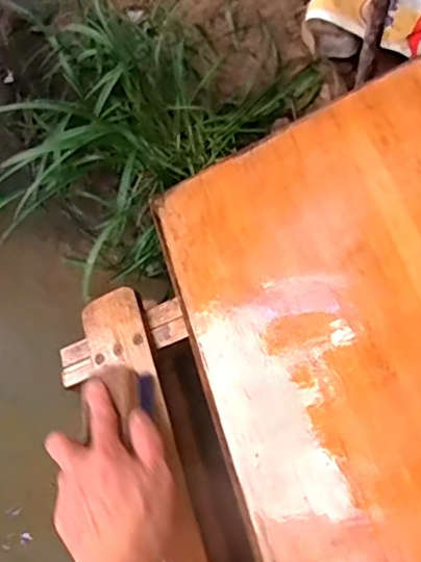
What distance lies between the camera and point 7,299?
0.603 metres

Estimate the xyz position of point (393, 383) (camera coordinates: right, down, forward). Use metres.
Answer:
(0.125, 0.073, 0.437)

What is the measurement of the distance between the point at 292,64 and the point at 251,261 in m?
0.308

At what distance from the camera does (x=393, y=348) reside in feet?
1.456

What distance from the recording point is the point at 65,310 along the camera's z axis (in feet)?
1.981

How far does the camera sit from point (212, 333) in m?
0.490

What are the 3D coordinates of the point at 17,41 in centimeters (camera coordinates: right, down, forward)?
(-23.7, -29.1, 72.3)

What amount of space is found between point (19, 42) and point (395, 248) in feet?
1.715

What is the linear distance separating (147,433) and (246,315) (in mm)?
123

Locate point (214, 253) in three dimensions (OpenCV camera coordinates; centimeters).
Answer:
(0.1, -2.2, 51.3)

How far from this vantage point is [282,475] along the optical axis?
0.436 meters

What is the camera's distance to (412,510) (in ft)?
1.332

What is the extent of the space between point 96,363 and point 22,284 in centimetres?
14.4

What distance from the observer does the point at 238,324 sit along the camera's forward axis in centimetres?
48.7

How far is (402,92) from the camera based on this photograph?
1.633ft

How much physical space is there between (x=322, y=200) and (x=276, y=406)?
168mm

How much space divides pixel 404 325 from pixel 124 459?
8.67 inches

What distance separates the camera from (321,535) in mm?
416
